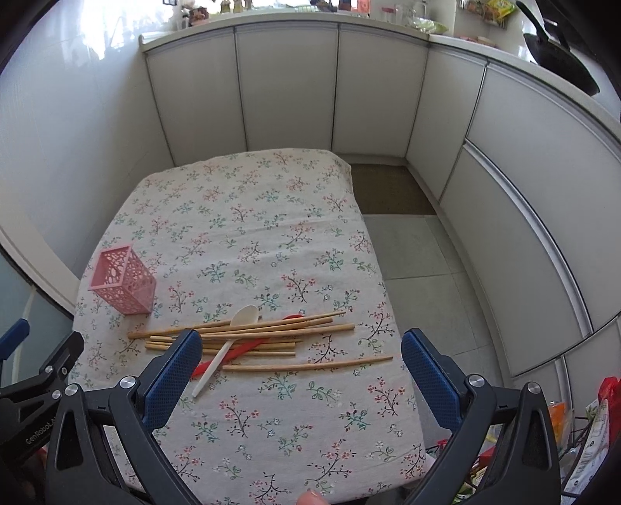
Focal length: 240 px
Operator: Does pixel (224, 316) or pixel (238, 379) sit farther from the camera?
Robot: Pixel (224, 316).
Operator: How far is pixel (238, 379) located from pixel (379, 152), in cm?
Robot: 117.6 cm.
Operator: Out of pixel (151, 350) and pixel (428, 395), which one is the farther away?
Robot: Pixel (151, 350).
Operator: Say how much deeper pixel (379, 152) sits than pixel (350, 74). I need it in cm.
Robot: 33.3 cm.
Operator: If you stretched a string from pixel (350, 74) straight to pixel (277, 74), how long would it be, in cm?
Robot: 30.3 cm.
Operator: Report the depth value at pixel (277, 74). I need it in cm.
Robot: 74.4 cm.
